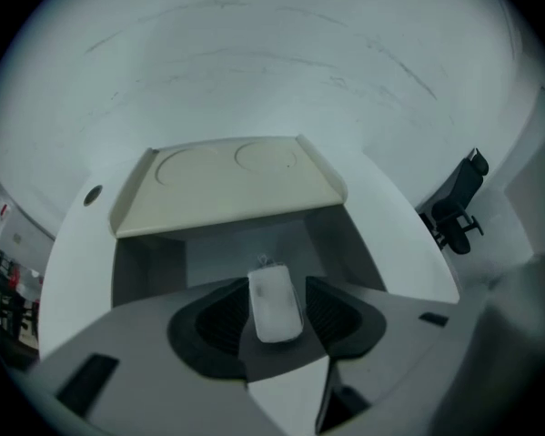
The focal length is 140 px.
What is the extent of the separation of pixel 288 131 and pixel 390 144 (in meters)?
0.411

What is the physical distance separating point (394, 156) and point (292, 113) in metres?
0.497

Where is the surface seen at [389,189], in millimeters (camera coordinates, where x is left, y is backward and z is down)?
(-259, -242, -60)

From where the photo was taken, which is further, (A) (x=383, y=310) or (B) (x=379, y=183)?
(B) (x=379, y=183)

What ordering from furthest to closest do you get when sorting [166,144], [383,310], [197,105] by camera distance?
[166,144] > [197,105] > [383,310]

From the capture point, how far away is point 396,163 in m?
0.465

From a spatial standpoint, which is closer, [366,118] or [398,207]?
[398,207]

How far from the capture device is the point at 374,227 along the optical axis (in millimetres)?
168

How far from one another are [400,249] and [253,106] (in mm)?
367

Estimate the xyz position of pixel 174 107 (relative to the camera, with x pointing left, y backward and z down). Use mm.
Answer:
(196, -190, -214)

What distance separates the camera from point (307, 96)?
0.760 ft

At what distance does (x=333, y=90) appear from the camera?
223 mm

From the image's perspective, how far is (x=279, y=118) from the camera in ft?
0.879

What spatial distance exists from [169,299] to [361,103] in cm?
47.7

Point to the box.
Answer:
(348, 245)

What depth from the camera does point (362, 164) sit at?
0.292m

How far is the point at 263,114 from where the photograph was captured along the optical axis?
0.252m

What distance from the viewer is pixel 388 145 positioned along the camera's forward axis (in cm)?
37.2
